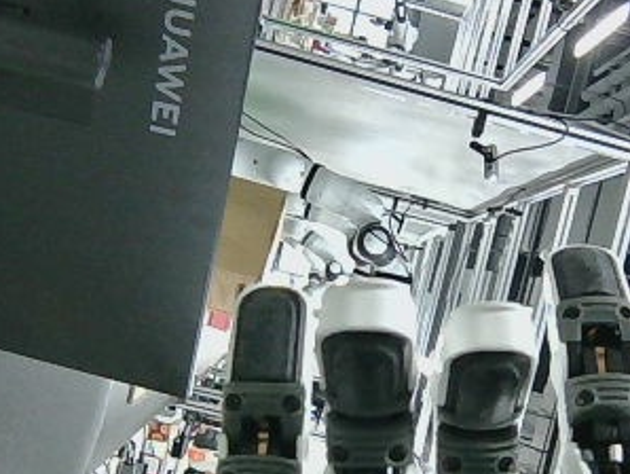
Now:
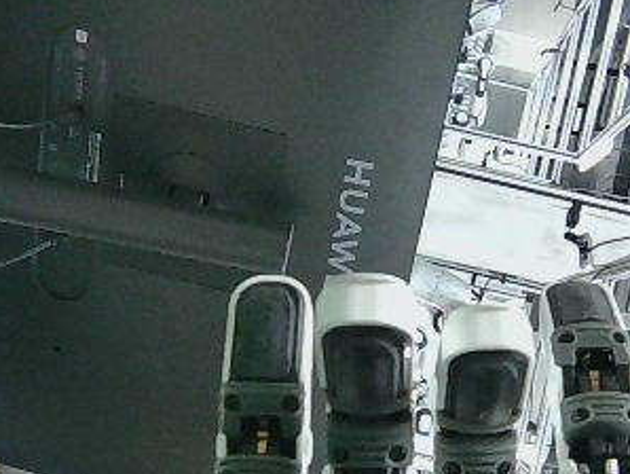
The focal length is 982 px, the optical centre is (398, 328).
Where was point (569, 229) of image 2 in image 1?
[475, 139]
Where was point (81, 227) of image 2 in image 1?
out of view
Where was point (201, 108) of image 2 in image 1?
out of view
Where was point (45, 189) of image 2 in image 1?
out of view
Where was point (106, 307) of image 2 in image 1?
out of view
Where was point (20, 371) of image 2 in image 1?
out of view
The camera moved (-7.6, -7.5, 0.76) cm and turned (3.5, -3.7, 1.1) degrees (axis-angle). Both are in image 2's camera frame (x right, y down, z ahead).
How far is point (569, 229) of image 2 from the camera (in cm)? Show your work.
Match in image 1: (475, 139)
Lens distortion: small
Without the rotation = (475, 139) rotated by (-3.5, 3.7, -1.1) degrees = (535, 197)
Disparity in x = 535 − 569 = -34 px
Pixels from centre = 535 − 398 = 137 px
Depth = (focal length × move right − pixels from centre × move ahead) ÷ disparity = (982 × (-7.6) − 137 × 0.76) ÷ (-34) = (-7463.2 − 104.12) ÷ (-34) = -7567.32 ÷ (-34) = 222.6 cm
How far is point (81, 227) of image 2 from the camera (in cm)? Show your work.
Match in image 1: out of view, so can't triangulate
Depth ≈ 59.7 cm
